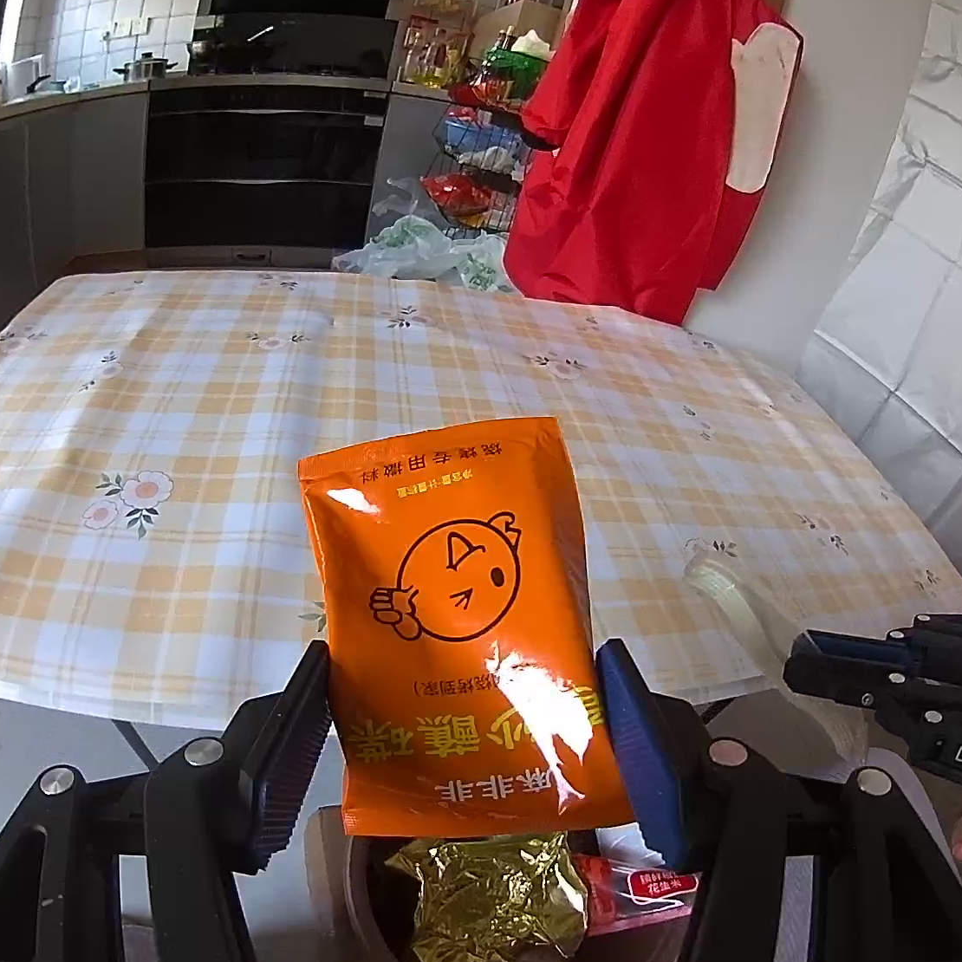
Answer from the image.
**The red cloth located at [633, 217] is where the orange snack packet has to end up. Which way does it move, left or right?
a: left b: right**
b: right

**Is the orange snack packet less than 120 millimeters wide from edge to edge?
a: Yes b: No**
a: Yes

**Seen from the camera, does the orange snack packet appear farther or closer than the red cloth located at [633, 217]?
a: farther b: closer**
b: closer

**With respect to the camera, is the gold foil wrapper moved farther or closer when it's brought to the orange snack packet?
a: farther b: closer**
b: closer

